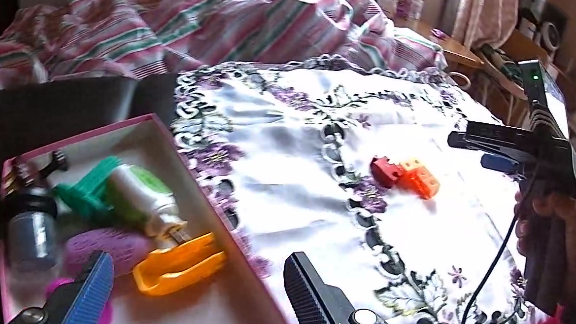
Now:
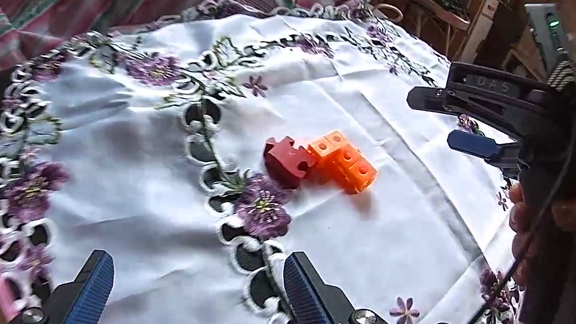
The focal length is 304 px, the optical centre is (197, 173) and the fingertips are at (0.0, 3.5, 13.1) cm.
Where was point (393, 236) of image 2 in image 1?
[449, 228]
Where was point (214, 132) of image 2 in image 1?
[341, 145]
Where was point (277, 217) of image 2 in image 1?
[379, 201]
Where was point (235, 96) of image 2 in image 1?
[352, 125]
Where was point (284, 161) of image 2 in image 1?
[384, 169]
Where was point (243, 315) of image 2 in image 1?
[361, 252]
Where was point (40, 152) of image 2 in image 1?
[217, 135]
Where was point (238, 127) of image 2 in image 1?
[354, 145]
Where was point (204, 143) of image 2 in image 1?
[335, 150]
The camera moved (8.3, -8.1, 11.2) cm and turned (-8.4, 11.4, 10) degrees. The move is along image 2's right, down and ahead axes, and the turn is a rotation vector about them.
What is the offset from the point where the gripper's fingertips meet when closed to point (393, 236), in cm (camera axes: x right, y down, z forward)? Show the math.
In image 1: (449, 228)
Lens distortion: too large to triangulate
Depth ≈ 21.9 cm
Right of the camera ≈ 17.0 cm
Down from the camera ≈ 5.5 cm
From the fingertips = (right, down, depth) − fingertips = (17.0, 5.5, 21.9) − (0.0, 3.5, 13.1) = (17.0, 2.0, 8.8) cm
Between the fingers? no
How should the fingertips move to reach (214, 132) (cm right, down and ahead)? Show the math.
In image 1: (341, 145)
Lens distortion: too large to triangulate
Depth ≈ 26.6 cm
Right of the camera = (x − centre x) × depth / focal length = (214 − 197) × 26.6 / 304 = 1.5 cm
Down from the camera = (y − centre y) × depth / focal length = (132 − 173) × 26.6 / 304 = -3.6 cm
From the fingertips = (right, down, depth) − fingertips = (1.5, -3.6, 26.6) − (0.0, 3.5, 13.1) = (1.5, -7.1, 13.5) cm
Between the fingers? no
